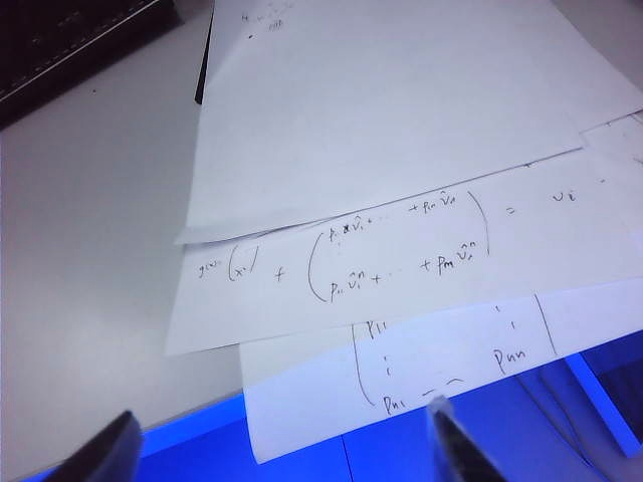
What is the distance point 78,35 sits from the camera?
410 millimetres

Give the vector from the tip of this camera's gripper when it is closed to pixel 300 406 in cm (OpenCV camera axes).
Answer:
(-0.2, 3.0, 8.9)

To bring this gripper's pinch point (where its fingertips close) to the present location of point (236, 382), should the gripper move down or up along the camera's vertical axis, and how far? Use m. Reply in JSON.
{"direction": "down", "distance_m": 0.025}

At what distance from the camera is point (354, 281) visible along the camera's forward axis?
209mm

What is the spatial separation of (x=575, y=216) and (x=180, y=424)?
0.622 ft

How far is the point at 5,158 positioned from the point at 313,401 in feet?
1.180

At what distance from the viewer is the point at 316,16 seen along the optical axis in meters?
0.352

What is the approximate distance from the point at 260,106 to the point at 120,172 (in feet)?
0.357

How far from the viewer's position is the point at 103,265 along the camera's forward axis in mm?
270

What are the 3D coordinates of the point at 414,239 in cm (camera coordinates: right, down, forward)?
(4.1, 0.0, 21.3)

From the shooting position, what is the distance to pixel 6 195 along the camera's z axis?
1.151 ft

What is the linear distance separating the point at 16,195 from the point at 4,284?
0.291 feet

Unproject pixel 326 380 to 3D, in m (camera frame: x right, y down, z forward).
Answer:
(-0.001, 0.058, 0.188)

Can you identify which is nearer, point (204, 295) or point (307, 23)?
point (204, 295)

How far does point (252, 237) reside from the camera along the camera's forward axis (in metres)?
0.246

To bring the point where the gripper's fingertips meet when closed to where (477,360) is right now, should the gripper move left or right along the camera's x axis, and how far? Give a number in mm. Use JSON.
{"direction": "right", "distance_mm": 66}

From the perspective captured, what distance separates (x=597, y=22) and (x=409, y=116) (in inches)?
4.56

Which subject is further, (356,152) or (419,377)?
(356,152)

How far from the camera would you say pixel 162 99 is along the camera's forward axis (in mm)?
358

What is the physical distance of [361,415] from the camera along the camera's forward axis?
0.176m

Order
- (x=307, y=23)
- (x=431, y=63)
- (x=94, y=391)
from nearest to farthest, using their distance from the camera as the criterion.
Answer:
(x=94, y=391) → (x=431, y=63) → (x=307, y=23)

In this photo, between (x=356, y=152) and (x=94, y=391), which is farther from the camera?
(x=356, y=152)

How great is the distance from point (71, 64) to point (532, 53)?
387mm

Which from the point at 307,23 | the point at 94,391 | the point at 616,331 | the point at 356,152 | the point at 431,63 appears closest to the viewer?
the point at 616,331

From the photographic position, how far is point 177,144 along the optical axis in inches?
12.50

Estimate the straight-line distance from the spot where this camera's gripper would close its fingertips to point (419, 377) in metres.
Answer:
0.093

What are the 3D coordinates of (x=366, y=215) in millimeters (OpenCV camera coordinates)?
(20, -12, 229)
